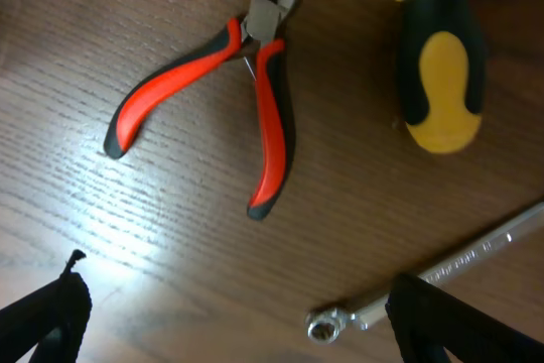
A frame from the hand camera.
lateral delta fingertips to the pliers
(in m) Answer in JSON. Count right as positive.
Answer:
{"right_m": 0.006}
Quick check: fingertips to the pliers, along the approach axis, how far in m? Answer in JSON.
Answer:
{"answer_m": 0.075}
Calculate the tool-frame translation, excluding approach, that aligns the gripper with the stubby yellow-and-black screwdriver. (in m) Answer in JSON. Count right and down as positive.
Answer:
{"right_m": 0.074, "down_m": -0.065}
how far ahead of the gripper tips is the stubby yellow-and-black screwdriver along its axis
(in m) Answer in JSON.
Answer:
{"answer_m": 0.053}
